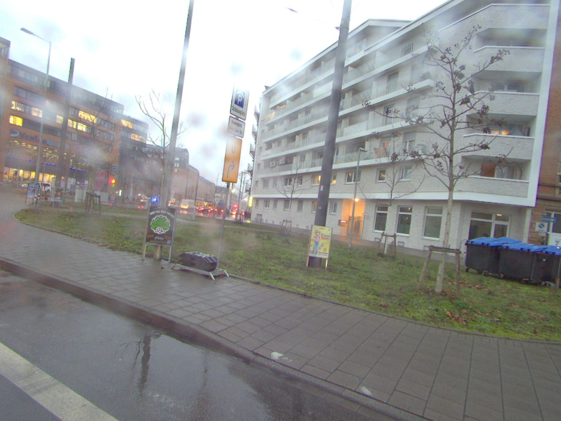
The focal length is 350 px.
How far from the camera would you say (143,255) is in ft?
25.9

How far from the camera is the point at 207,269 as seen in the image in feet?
23.3

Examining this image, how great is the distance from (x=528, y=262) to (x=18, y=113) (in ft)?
313

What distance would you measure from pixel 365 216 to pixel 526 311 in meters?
25.8

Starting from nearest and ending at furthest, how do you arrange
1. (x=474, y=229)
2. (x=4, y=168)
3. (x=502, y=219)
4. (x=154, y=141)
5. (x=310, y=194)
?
(x=154, y=141) < (x=502, y=219) < (x=474, y=229) < (x=310, y=194) < (x=4, y=168)

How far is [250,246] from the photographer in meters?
13.9

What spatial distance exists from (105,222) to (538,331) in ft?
52.7

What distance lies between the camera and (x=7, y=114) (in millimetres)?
74069

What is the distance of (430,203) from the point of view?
27322mm

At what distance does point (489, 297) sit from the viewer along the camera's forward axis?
9032 mm

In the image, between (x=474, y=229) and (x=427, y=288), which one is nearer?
(x=427, y=288)

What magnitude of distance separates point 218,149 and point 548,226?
2324 cm

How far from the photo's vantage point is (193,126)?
22.6 ft

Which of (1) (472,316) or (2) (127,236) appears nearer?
(1) (472,316)

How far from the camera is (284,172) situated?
47.7 meters

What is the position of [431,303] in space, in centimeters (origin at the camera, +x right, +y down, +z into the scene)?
(311, 184, 726)

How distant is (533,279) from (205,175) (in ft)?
41.3

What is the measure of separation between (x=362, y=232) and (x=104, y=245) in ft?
89.5

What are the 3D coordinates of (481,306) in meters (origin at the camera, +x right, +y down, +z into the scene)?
(4.06, 1.88, 7.17)

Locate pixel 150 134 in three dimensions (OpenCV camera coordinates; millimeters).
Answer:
(-4651, -2612, 12175)

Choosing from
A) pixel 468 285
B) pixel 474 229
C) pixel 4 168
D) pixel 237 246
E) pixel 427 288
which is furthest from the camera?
pixel 4 168

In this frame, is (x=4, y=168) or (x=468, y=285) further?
(x=4, y=168)

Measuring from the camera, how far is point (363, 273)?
10408 millimetres
